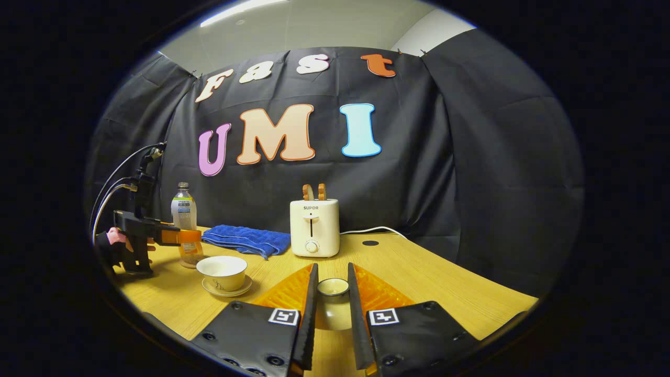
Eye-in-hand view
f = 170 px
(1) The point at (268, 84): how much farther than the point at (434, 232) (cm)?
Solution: 9.9
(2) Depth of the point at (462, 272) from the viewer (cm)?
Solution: 24.3
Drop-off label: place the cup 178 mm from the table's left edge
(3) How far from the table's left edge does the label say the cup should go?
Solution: 178 mm
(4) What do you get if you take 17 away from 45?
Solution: 28
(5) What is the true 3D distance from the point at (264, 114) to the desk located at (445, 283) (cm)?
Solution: 97.5
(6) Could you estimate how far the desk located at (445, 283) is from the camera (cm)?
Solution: 22.6
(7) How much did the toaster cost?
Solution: I can't tell the toaster's price from the photo.
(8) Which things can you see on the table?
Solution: A toaster, a bottle, a cloth, a cup and saucer, and a glass
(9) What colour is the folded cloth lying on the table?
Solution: Blue
